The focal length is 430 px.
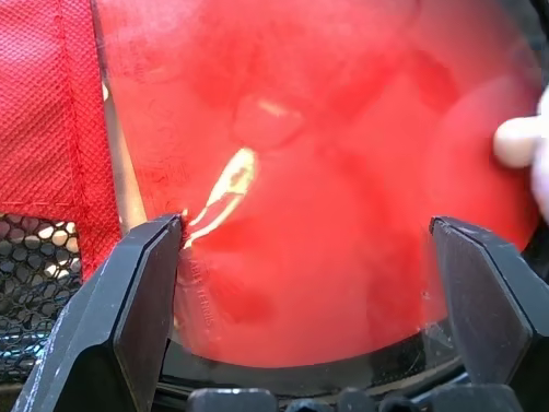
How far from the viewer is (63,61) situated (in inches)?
4.98

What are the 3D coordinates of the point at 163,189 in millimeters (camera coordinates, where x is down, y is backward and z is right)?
(-5, -129, -33)

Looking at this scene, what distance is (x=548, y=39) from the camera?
0.519 feet

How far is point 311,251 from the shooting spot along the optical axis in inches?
5.20

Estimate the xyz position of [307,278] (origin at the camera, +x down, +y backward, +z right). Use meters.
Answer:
(0.022, -0.131, 0.010)

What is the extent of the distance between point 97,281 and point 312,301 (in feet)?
0.21

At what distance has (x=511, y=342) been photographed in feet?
0.26

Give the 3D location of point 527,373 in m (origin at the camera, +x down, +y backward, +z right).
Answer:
(0.031, -0.078, 0.046)

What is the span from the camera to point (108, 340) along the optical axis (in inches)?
2.86

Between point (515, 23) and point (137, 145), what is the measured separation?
0.14 meters

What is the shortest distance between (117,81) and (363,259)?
95mm

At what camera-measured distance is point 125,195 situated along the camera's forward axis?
0.13m

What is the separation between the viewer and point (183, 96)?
0.14 meters

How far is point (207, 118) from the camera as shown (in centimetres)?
13.6

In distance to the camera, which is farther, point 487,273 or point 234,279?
point 234,279

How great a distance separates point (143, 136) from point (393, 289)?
0.09m

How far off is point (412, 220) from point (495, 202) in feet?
0.10

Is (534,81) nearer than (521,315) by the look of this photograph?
No

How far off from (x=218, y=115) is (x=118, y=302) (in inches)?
2.88

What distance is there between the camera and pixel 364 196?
137mm
